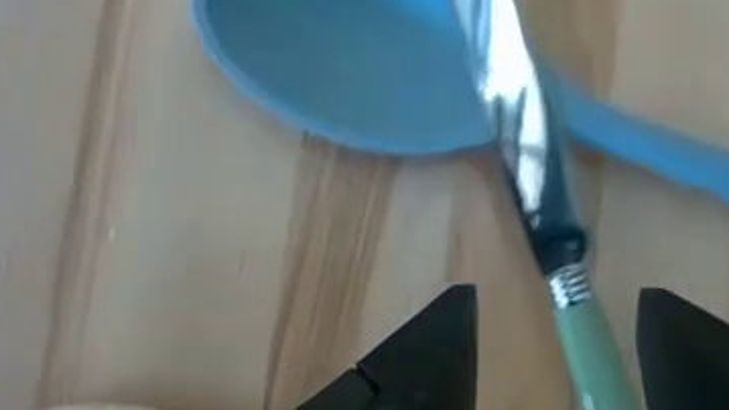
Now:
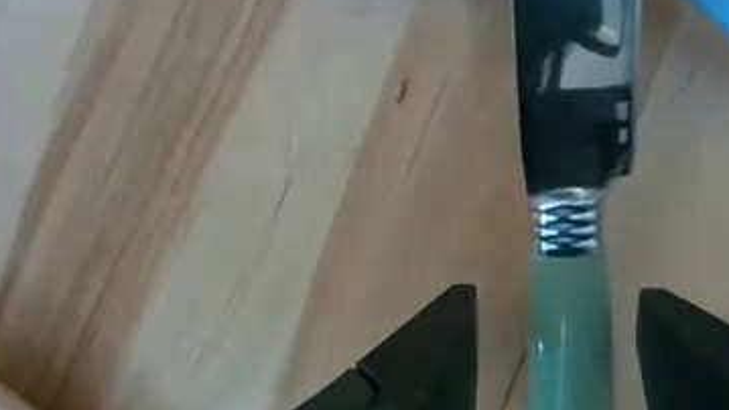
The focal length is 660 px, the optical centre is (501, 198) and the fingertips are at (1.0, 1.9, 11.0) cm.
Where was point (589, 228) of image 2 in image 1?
[583, 285]
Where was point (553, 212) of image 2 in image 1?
[559, 282]
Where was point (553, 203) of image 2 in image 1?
[558, 277]
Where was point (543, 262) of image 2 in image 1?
[563, 316]
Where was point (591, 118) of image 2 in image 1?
[565, 224]
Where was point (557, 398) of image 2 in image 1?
out of view
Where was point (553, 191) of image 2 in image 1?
[557, 271]
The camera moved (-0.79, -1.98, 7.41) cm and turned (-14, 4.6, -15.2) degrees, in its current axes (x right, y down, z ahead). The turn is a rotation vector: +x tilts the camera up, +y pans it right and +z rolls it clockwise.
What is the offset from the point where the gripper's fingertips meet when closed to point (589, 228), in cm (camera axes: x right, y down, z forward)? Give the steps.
Match in image 1: (583, 285)
Lens distortion: small
Without the rotation = (583, 285) rotated by (14, -4.6, 15.2) degrees = (526, 136)
Parallax in y = 136 - 228 = -92 px
Pixels from centre = 136 - 198 = -62 px
Depth = (focal length × move down - pixels from centre × move ahead) / parallax = (660 × (-1.98) - (-62) × 7.41) / (-92) = (-1306.8 - (-459.42)) / (-92) = -847.38 / (-92) = 9.2 cm
Right of the camera = (x - centre x) × depth / focal length = (589 - 501) × 9.2 / 660 = 1.2 cm
Down from the camera = (y - centre y) × depth / focal length = (228 - 198) × 9.2 / 660 = 0.4 cm
Offset = (right, down, depth) - fingertips = (1.2, 0.4, 9.2) - (1.0, 1.9, 11.0) = (0.2, -1.5, -1.8) cm
Between the fingers? no
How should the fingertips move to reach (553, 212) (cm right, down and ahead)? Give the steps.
Match in image 1: (559, 282)
Lens distortion: small
Without the rotation = (559, 282) rotated by (14, -4.6, 15.2) degrees = (504, 127)
Parallax in y = 127 - 212 = -85 px
Pixels from centre = 127 - 198 = -71 px
Depth = (focal length × move down - pixels from centre × move ahead) / parallax = (660 × (-1.98) - (-71) × 7.41) / (-85) = (-1306.8 - (-526.11)) / (-85) = -780.69 / (-85) = 9.2 cm
Right of the camera = (x - centre x) × depth / focal length = (553 - 501) × 9.2 / 660 = 0.7 cm
Down from the camera = (y - centre y) × depth / focal length = (212 - 198) × 9.2 / 660 = 0.2 cm
Offset = (right, down, depth) - fingertips = (0.7, 0.2, 9.2) - (1.0, 1.9, 11.0) = (-0.3, -1.7, -1.8) cm
Between the fingers? no
